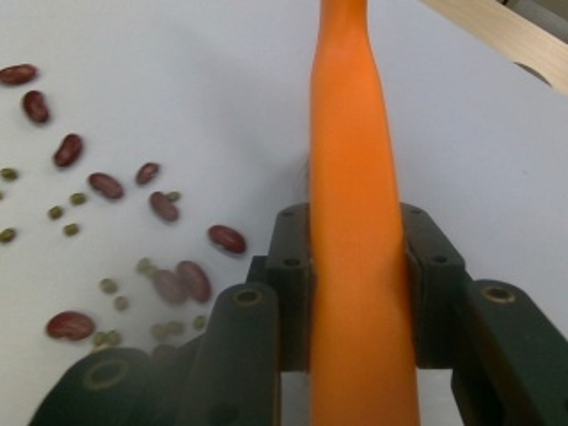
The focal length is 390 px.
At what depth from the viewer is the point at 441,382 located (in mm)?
135

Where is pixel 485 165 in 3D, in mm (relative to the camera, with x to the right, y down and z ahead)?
(106, -25, 194)

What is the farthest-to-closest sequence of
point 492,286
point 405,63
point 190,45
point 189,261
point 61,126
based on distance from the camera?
point 405,63 > point 190,45 > point 61,126 > point 189,261 > point 492,286

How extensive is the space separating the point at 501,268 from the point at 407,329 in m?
0.116

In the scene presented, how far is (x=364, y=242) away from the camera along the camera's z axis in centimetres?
8.1

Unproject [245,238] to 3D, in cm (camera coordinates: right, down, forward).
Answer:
(-1.5, 1.0, 15.5)

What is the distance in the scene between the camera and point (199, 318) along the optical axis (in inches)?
5.41

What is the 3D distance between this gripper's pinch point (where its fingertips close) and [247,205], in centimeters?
6.2

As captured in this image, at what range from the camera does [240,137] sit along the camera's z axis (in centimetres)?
17.8

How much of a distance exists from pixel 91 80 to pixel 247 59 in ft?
0.245

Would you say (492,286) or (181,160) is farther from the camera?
(181,160)

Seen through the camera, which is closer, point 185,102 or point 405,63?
point 185,102

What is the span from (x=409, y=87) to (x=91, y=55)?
16.3cm

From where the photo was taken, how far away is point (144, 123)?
0.175m

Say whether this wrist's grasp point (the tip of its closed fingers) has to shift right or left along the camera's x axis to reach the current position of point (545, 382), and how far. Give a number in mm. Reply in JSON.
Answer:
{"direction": "right", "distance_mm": 16}

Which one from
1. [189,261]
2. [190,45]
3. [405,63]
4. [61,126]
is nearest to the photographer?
[189,261]

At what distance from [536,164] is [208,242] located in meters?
0.179

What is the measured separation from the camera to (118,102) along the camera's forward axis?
0.584 feet

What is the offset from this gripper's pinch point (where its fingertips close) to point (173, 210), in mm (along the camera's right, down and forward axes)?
(-61, -9, 44)

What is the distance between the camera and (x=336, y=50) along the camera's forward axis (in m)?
0.090

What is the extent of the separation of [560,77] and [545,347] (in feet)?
0.988

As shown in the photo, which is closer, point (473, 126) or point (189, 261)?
point (189, 261)

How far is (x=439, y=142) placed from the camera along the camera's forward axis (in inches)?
7.74

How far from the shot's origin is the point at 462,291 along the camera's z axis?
0.071 metres

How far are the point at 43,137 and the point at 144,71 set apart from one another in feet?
0.178

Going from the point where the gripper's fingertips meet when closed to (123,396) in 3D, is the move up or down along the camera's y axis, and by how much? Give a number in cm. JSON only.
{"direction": "down", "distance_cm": 1.7}

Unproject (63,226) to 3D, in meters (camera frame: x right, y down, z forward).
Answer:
(-0.081, 0.005, 0.148)
